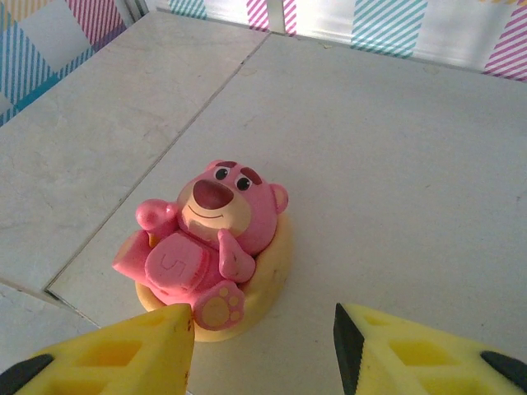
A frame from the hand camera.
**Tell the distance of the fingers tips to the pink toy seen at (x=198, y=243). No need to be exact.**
0.03 metres

